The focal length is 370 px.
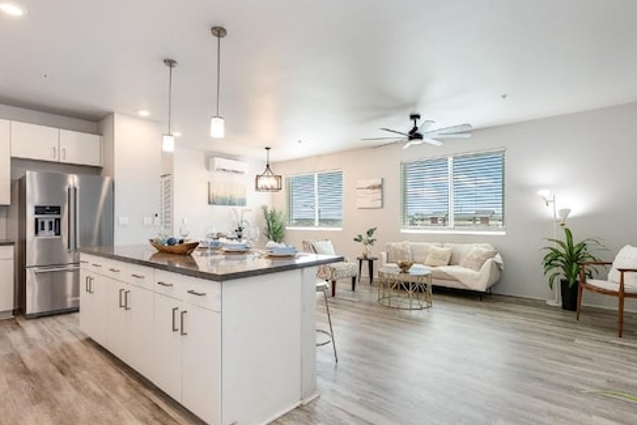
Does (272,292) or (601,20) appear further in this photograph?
(601,20)

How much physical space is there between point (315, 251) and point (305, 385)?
361cm

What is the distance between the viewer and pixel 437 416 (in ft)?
7.49

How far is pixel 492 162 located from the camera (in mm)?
5884

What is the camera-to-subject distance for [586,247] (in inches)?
197

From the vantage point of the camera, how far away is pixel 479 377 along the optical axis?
2835mm

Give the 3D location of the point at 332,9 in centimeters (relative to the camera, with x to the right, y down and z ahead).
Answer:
(10, -142, 259)

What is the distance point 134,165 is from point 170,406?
368 cm

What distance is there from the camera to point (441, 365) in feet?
10.0

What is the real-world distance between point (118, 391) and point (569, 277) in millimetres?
5167

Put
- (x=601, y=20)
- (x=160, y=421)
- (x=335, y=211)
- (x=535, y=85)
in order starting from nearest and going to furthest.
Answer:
(x=160, y=421) → (x=601, y=20) → (x=535, y=85) → (x=335, y=211)

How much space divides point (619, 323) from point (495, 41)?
3.08 metres

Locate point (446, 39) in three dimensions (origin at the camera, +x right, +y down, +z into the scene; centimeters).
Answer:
(104, -140, 302)

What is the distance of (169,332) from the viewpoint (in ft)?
7.57

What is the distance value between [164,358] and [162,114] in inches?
144

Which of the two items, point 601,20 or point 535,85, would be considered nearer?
point 601,20

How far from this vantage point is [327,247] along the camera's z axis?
20.5 ft

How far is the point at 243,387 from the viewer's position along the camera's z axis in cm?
206

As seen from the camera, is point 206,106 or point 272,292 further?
point 206,106

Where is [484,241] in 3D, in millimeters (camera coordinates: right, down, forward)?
(2631, 463, 5874)

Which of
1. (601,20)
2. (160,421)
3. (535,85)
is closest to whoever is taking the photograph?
(160,421)

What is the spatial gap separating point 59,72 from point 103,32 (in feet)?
3.76

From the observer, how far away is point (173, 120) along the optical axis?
5328 mm
